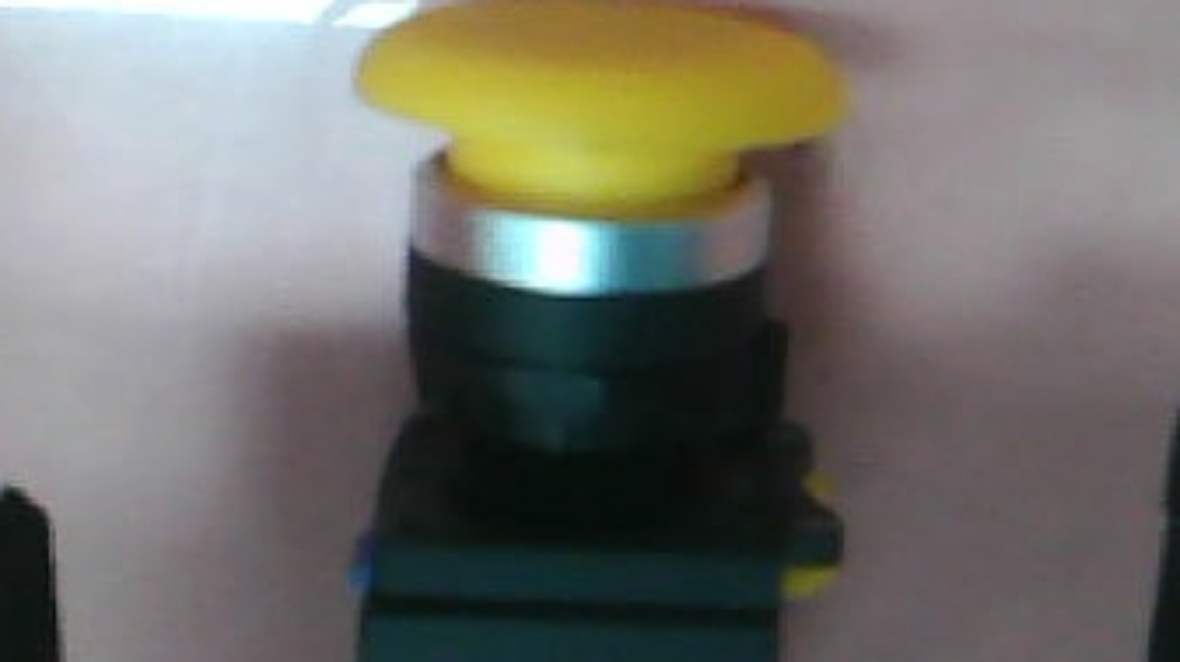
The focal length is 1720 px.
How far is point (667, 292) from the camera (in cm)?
12.9
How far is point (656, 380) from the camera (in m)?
0.130
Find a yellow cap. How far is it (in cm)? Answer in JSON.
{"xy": [582, 106], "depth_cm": 12.3}
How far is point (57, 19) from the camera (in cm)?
15.6
